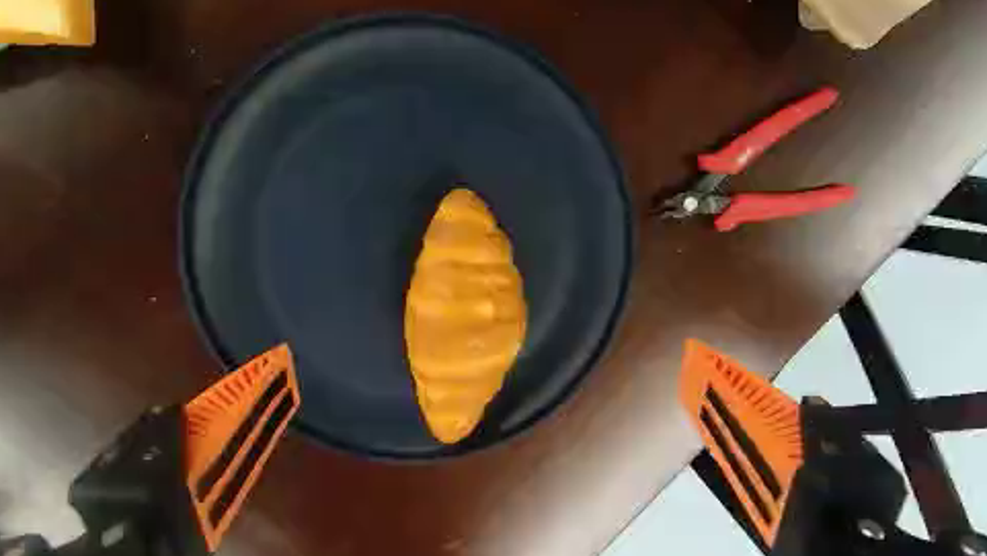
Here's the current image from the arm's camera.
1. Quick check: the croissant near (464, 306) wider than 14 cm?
no
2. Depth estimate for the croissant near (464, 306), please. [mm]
Looks like 258 mm.
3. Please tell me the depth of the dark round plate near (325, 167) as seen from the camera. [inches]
11.4 in, roughly.
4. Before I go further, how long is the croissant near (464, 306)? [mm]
That's around 142 mm.
